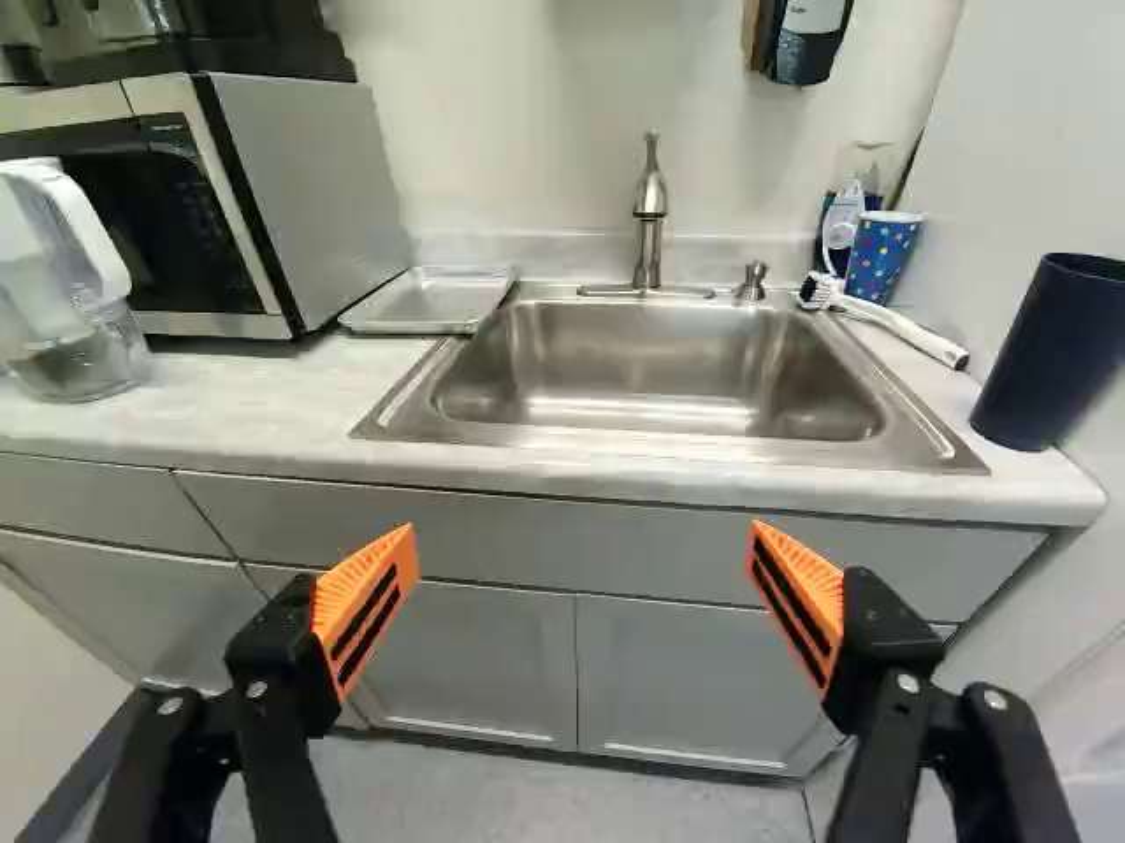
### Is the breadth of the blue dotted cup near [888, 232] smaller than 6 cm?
no

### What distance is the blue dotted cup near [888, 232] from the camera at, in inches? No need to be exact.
25 in

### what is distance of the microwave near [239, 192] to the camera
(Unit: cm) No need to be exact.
48 cm

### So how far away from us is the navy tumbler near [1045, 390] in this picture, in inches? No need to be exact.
14 in

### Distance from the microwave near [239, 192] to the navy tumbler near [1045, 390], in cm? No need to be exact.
85 cm

